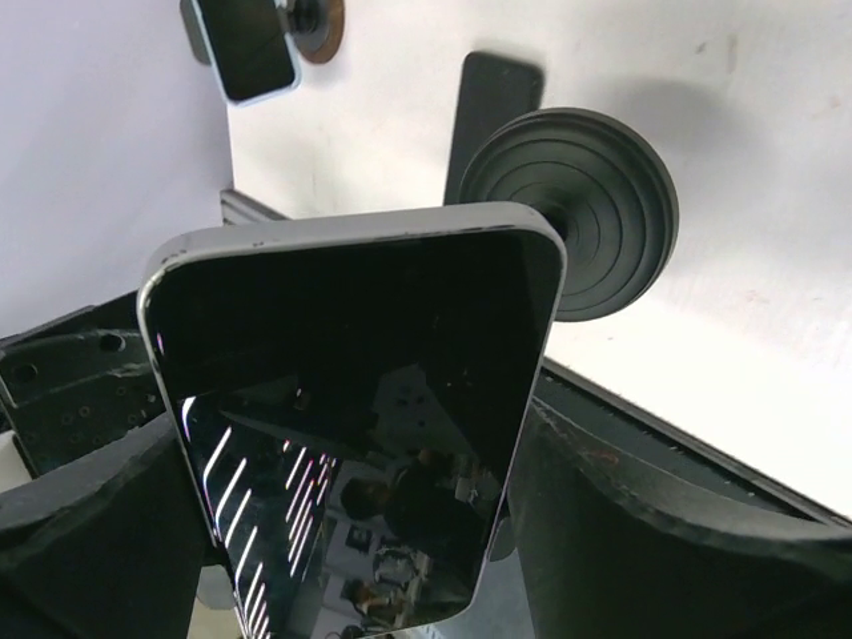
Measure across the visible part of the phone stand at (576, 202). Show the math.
Physical size ≈ 10.8 cm
Opposite edges: (506, 124), (650, 285)
Size in pixels = √((650 - 506)² + (285 - 124)²) = 216 px
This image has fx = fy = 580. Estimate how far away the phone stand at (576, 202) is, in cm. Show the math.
Depth = focal length × physical size / size in pixels = 580 × 10.8 / 216 = 29.0 cm
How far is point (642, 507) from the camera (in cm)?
7.5
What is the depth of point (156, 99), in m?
0.752
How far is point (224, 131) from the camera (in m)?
0.815
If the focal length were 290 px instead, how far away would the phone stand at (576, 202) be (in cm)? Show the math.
Depth = focal length × physical size / size in pixels = 290 × 10.8 / 216 = 14.5 cm
